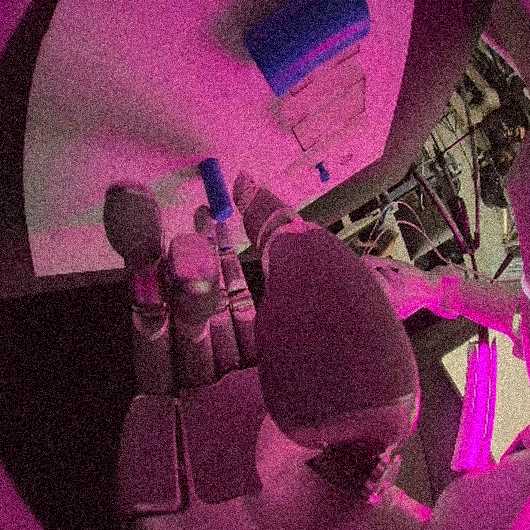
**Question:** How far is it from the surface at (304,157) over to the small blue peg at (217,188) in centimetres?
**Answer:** My estimate is 12.5 cm.

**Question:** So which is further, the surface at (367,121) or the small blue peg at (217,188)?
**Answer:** I'd go with the surface at (367,121).

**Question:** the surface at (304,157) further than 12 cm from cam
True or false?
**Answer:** True

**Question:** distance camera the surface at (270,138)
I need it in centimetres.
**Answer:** It's about 15.4 cm away.

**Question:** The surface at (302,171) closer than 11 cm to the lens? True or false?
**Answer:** False

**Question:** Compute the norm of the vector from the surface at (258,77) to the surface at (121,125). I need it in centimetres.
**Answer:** They're about 8.7 cm apart.

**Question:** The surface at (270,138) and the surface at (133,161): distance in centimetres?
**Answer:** Straight line: 11.6 cm.

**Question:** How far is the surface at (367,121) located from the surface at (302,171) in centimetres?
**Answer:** approx 9.8 cm

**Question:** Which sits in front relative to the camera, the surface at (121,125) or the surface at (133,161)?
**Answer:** The surface at (121,125) sits closer.

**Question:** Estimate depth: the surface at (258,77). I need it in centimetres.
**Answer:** Maybe 9.4 cm.

